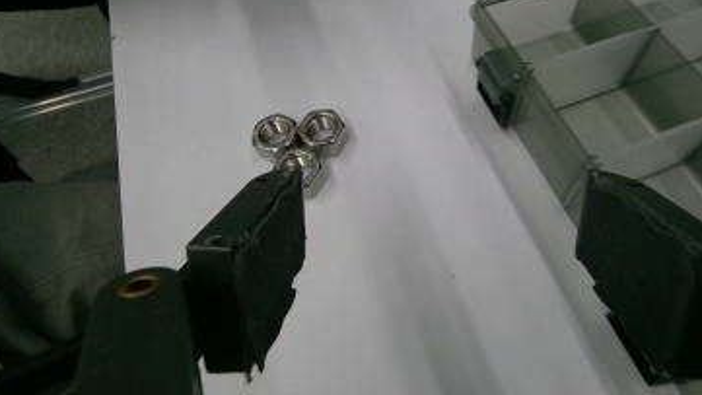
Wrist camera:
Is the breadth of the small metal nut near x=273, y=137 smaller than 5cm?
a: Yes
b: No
a
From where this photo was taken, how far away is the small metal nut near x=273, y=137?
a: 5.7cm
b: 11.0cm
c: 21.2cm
c
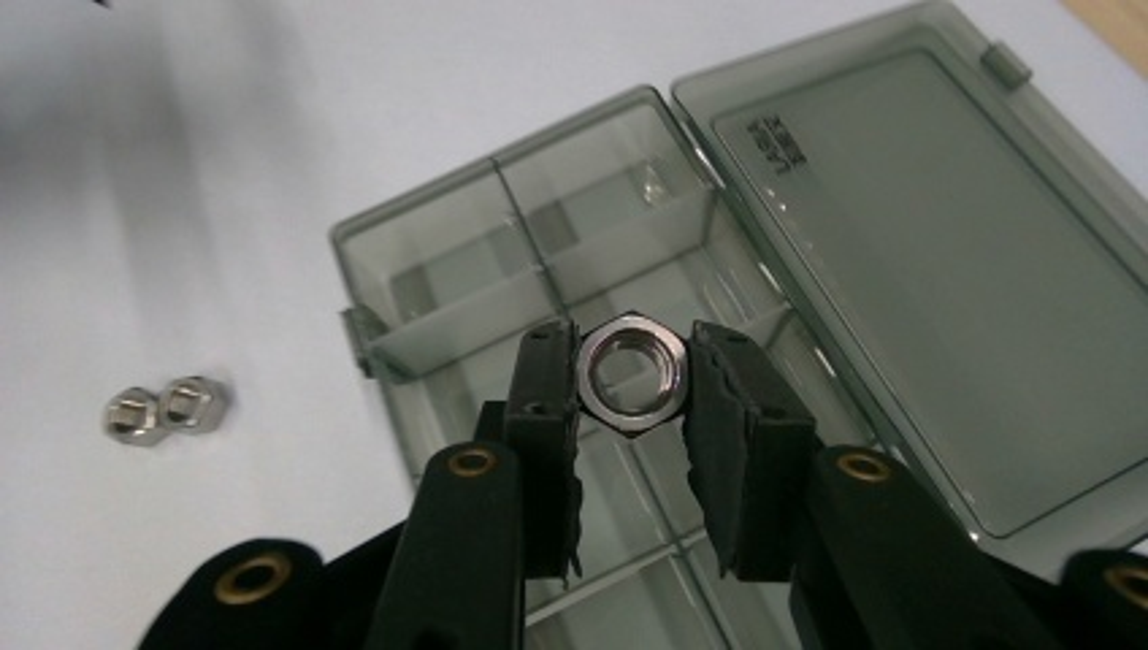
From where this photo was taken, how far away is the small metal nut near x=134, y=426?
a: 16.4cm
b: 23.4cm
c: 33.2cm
b
